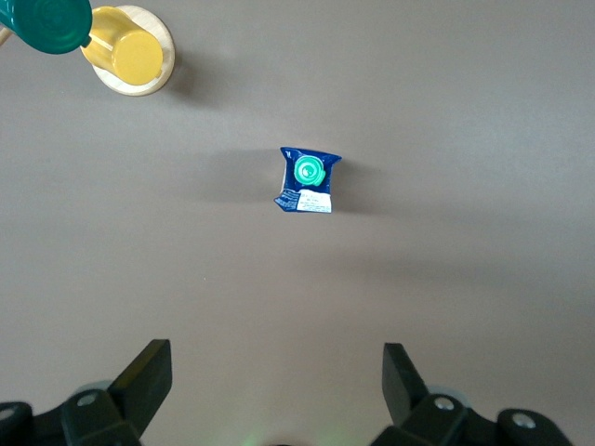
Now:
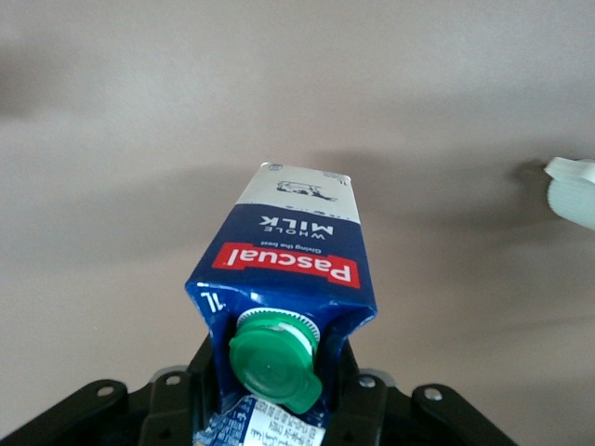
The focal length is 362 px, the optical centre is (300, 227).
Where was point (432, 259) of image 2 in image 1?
[481, 273]
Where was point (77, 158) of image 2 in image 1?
[241, 142]
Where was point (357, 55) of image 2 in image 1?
[457, 113]
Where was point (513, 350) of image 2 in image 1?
[531, 365]
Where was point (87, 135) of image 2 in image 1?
[254, 127]
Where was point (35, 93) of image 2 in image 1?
[229, 92]
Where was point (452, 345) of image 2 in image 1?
[483, 350]
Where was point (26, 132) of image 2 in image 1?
[211, 117]
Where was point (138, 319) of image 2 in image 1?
[241, 277]
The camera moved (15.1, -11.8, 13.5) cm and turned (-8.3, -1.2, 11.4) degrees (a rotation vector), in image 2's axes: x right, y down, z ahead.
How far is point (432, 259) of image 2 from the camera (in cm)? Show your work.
Match in image 1: (481, 273)
Lens distortion: small
With the camera's turn undone = (481, 273) rotated by (8.3, 1.2, -11.4) degrees = (491, 183)
Shift in y = 183 - 259 = -76 px
Pixels from centre = 183 - 227 = -44 px
Depth = (focal length · move down - pixels from centre · move ahead) / shift = (362 · (-11.8) - (-44) · 13.5) / (-76) = (-4271.6 - (-594)) / (-76) = -3677.6 / (-76) = 48.4 cm
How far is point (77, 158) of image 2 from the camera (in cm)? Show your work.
Match in image 1: (241, 142)
Lens distortion: small
With the camera's turn undone = (241, 142) rotated by (8.3, 1.2, -11.4) degrees = (225, 99)
Shift in x = 225 - 77 = 148 px
Pixels from centre = 225 - 300 = -75 px
Depth = (focal length · move right - pixels from centre · move ahead) / shift = (362 · 15.1 - (-75) · 13.5) / 148 = (5466.2 - (-1012.5)) / 148 = 6478.7 / 148 = 43.8 cm
